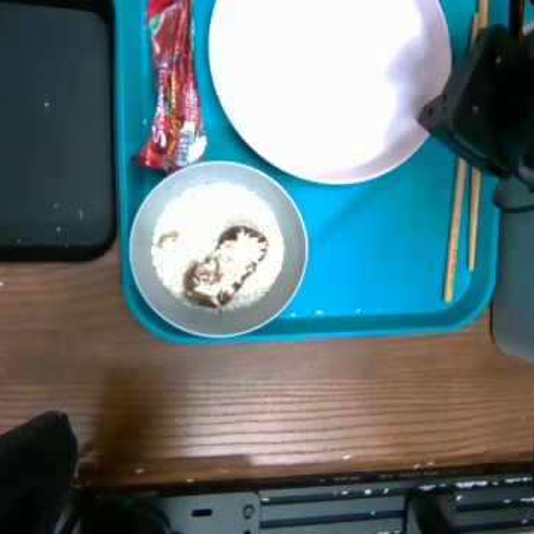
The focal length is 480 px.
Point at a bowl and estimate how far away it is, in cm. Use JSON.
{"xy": [208, 324], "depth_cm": 34.1}
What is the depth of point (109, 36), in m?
0.337
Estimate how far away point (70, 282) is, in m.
0.351
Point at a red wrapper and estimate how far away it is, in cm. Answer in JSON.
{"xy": [175, 146], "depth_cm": 31.8}
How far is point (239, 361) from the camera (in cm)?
38.5
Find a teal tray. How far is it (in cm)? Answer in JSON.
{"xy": [380, 220], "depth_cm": 39.7}
